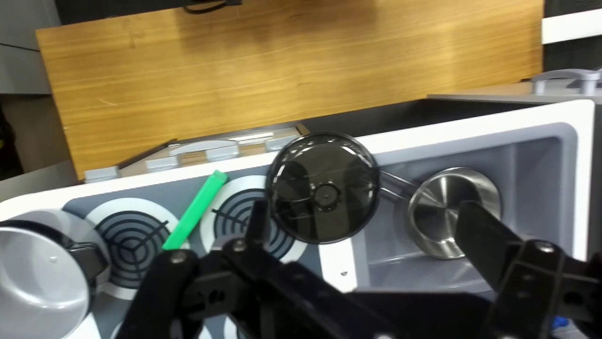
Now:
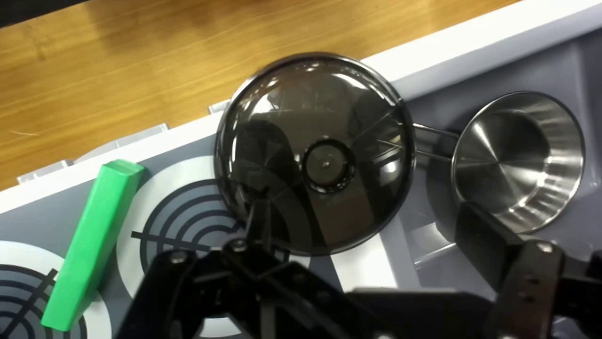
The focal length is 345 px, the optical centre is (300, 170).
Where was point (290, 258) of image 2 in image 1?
[295, 242]
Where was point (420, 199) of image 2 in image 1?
[386, 221]
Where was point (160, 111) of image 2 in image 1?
[214, 104]
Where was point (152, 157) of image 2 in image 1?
[232, 170]
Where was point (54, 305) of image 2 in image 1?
[170, 240]
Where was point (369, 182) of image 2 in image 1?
[349, 209]
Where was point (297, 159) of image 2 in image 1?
[312, 187]
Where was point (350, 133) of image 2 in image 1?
[344, 179]
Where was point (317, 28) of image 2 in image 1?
[354, 61]
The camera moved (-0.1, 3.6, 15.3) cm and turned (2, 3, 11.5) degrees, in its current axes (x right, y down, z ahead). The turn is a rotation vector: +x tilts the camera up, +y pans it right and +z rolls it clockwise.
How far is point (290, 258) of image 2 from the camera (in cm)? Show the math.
Same point in image 1: (295, 242)
Lens distortion: small
Corrected for the turn = (295, 242) rotated by (-2, -3, -11.5) degrees = (293, 256)
Shift in x = 293 − 290 = 3 px, too small to triangulate
Estimated depth ≈ 21.5 cm
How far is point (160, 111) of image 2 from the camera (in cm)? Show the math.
Same point in image 1: (214, 104)
Lens distortion: small
Corrected for the turn = (214, 104) rotated by (-2, -3, -11.5) degrees = (185, 136)
Shift in x = 185 − 160 = 25 px
Pixels from centre = 185 − 300 = -115 px
Depth = (focal length × move right − pixels from centre × move ahead) / shift = (345 × (-0.1) − (-115) × 15.3) / 25 = (-34.5 − (-1759.5)) / 25 = 1725 / 25 = 69.0 cm
